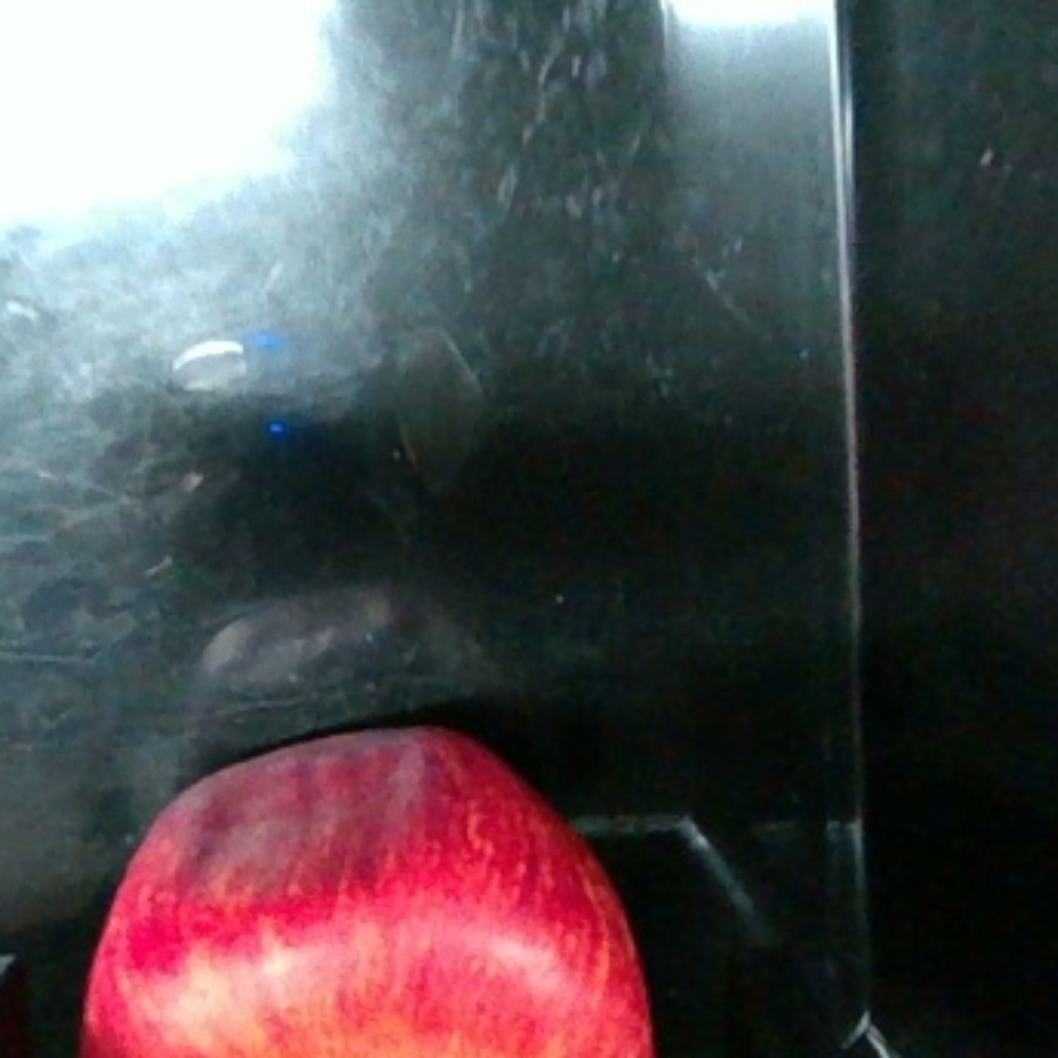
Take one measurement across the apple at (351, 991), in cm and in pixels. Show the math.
Real span ≈ 5.8 cm
Edges: (90, 991), (644, 991)
Span in pixels = 644 - 90 = 554 px
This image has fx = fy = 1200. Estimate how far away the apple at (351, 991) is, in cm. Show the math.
Distance from the camera = focal length · real span / span in pixels = 1200 · 5.8 / 554 = 12.6 cm
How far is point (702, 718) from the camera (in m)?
0.18
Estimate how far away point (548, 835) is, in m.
0.14
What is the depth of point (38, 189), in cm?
15.6
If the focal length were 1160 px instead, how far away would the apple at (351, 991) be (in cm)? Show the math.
Distance from the camera = focal length · real span / span in pixels = 1160 · 5.8 / 554 = 12.1 cm
